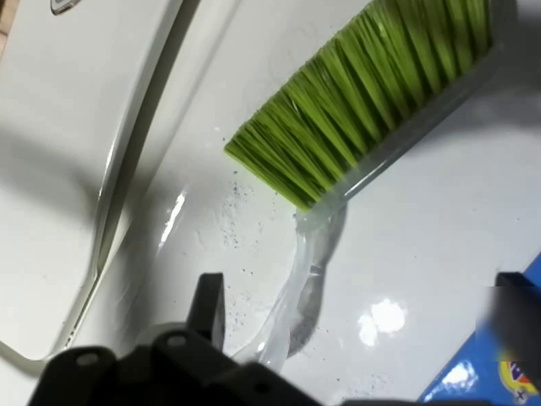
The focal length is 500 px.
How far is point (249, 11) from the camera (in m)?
0.24
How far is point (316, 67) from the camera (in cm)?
21.9
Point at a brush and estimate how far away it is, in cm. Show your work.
Pixel: (414, 41)
Edge pixels: (334, 37), (407, 122)
Apparent size = √((407 − 334)² + (122 − 37)²) = 112 px
Real size ≈ 4.9 cm
Depth = focal length × real size ÷ apparent size = 500 × 4.9 ÷ 112 = 21.9 cm
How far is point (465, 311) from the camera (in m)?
0.30
